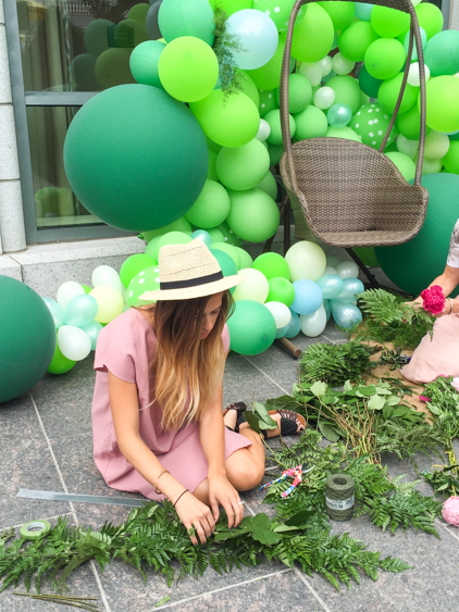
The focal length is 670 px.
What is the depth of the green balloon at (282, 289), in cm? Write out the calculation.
Endpoints: (283, 277), (283, 304)
Real span ≈ 16.1 cm
Span in the image = 304 − 277 = 27 px
Distance from the camera = focal length × real span / span in the image = 670 × 16.1 / 27 = 399.5 cm
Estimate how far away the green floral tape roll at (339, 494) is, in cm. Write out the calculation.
Endpoints: (339, 473), (339, 520)
Real span ≈ 17.4 cm
Span in the image = 520 − 473 = 47 px
Distance from the camera = focal length × real span / span in the image = 670 × 17.4 / 47 = 248.0 cm
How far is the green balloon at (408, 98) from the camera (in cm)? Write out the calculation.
Endpoints: (401, 71), (400, 113)
Real span ≈ 28.6 cm
Span in the image = √((401 − 400)² + (113 − 71)²) = 42 px
Distance from the camera = focal length × real span / span in the image = 670 × 28.6 / 42 = 456.2 cm
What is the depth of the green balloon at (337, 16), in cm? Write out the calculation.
Endpoints: (317, 3), (354, 3)
Real span ≈ 24.5 cm
Span in the image = 354 − 317 = 37 px
Distance from the camera = focal length × real span / span in the image = 670 × 24.5 / 37 = 443.6 cm
